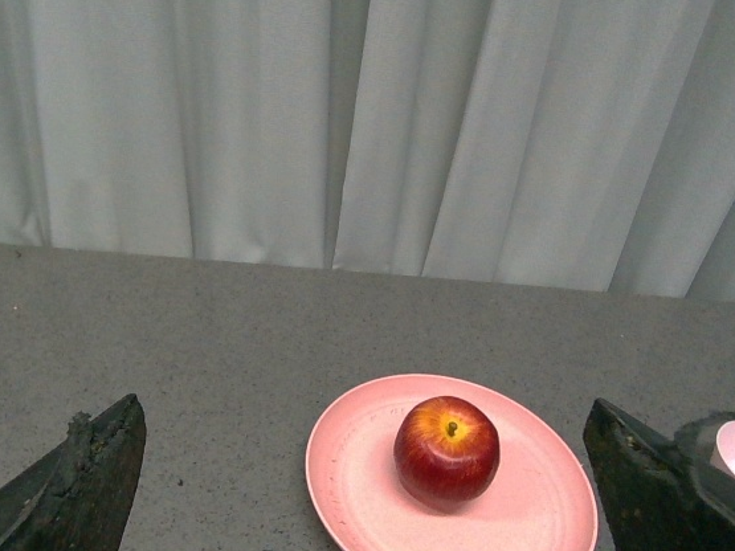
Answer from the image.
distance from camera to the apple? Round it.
0.39 metres
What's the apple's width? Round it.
0.08 metres
